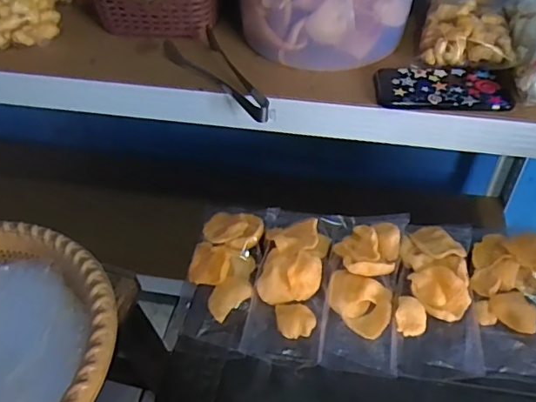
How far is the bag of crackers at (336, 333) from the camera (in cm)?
57.3
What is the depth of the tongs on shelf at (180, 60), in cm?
61.3
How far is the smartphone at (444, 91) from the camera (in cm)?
58.7
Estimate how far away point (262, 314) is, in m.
0.571
